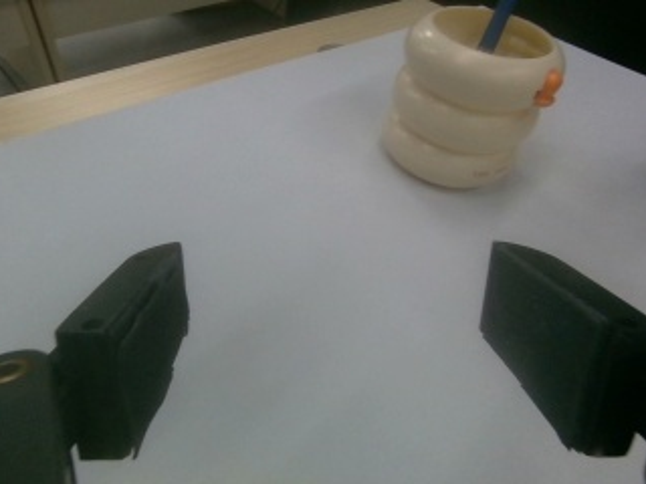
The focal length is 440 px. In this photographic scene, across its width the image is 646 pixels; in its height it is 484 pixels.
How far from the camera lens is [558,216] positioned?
32.6 cm

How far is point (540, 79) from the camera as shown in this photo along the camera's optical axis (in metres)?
0.266

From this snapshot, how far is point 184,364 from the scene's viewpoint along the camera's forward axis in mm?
208

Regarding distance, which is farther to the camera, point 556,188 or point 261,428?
point 556,188

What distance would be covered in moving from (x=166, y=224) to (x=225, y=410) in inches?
4.82

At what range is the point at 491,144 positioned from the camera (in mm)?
295

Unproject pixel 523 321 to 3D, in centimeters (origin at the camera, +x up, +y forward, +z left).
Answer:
(-1.6, 8.9, -4.0)

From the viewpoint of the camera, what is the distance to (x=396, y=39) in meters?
0.498

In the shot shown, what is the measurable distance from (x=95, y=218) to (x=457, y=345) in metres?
0.223

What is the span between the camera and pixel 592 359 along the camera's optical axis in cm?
7.3

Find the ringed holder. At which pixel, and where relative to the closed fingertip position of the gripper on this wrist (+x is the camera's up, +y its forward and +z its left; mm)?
(469, 97), offset (95, 160, -87)

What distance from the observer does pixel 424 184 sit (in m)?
0.328

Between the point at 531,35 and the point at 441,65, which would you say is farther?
the point at 531,35

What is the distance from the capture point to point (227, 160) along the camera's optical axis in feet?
1.030

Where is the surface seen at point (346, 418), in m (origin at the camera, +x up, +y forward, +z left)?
(-0.082, 0.203, -0.010)

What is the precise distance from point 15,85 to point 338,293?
1645 millimetres

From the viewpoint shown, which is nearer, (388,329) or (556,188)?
(388,329)

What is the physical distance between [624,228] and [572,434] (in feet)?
1.016
